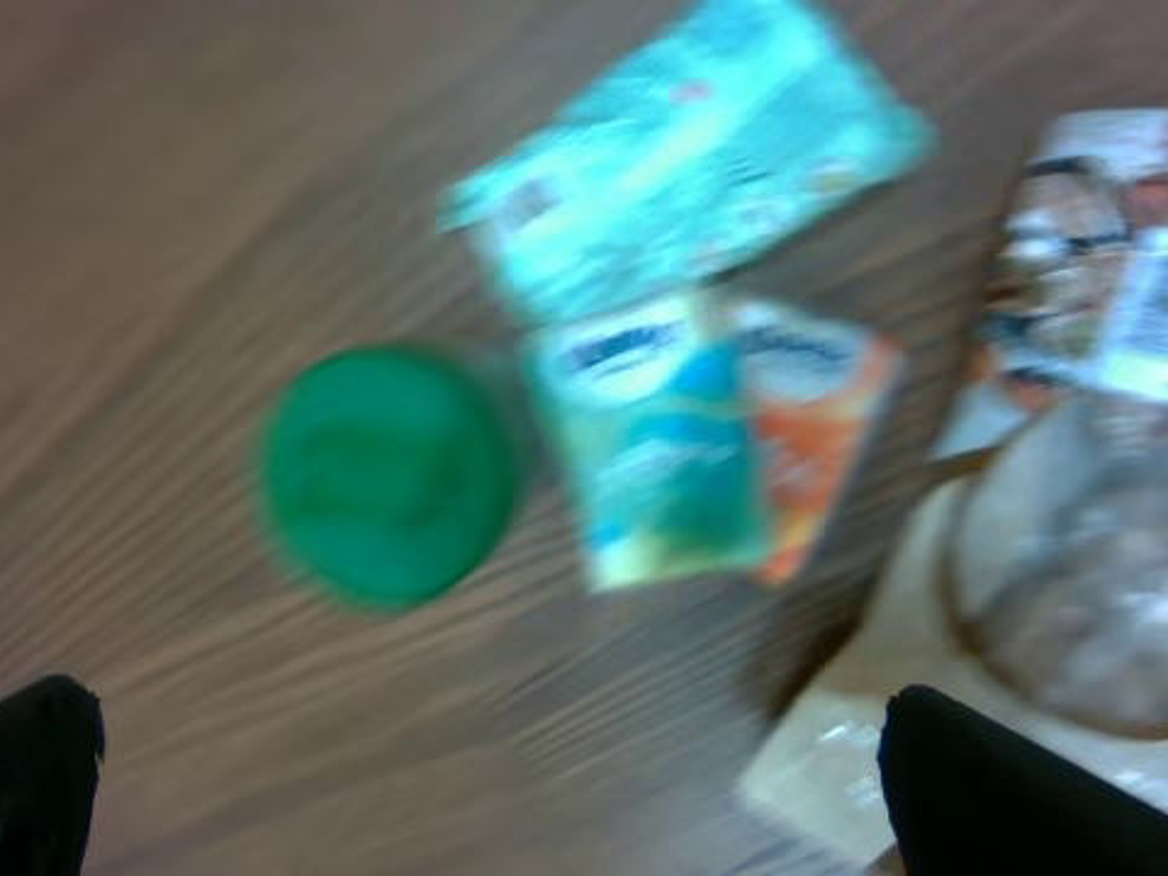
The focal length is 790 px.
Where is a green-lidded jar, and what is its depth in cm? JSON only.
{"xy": [397, 465], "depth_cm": 19.3}
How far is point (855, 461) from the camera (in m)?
0.246
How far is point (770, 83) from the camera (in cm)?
20.6
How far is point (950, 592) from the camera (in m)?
0.232
